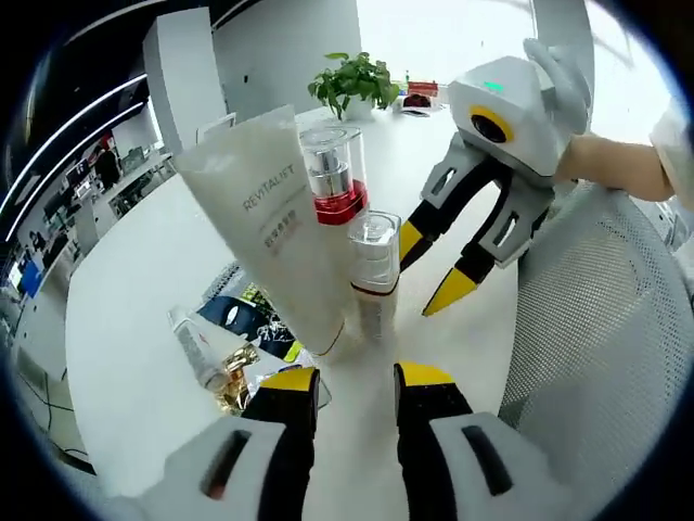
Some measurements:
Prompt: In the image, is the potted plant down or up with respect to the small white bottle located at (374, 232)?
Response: up

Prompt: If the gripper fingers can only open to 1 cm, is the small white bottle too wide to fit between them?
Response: Yes.

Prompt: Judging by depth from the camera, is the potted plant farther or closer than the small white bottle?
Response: farther

